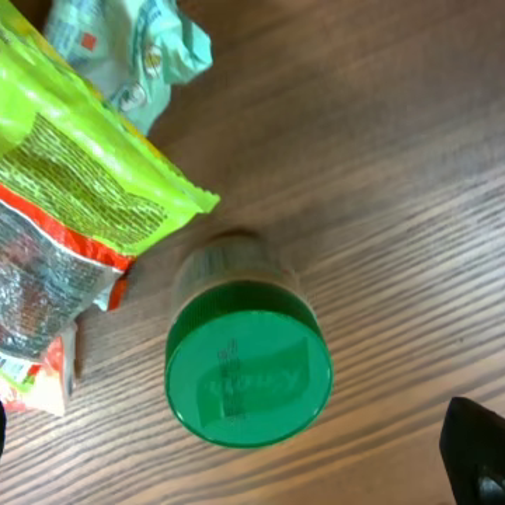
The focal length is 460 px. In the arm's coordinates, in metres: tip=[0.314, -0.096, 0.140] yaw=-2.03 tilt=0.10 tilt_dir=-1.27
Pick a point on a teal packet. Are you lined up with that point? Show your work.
Teal packet: at (129, 42)
Spot straight below the gripper: (203, 216)
Gap right in the picture ≈ -0.028 m
Gap up in the picture ≈ 0.079 m
Picture right, in the arm's axes = (cos(yaw), sin(yaw)) = (cos(-2.03), sin(-2.03)) = (-0.443, -0.896)
Picture up, in the arm's axes = (-sin(yaw), cos(yaw)) = (0.896, -0.443)
Move = gap right × picture right + gap up × picture up = -0.028 × (-0.443, -0.896) + 0.079 × (0.896, -0.443) = (0.083, -0.010) m
Target = tip + move = (0.314, -0.096) + (0.083, -0.010) = (0.397, -0.106) m
Distance to move = √(0.083² + (-0.010)²) = 0.084 m
Lined up (within 0.02 m)? 0.084 ≥ 0.02, so no
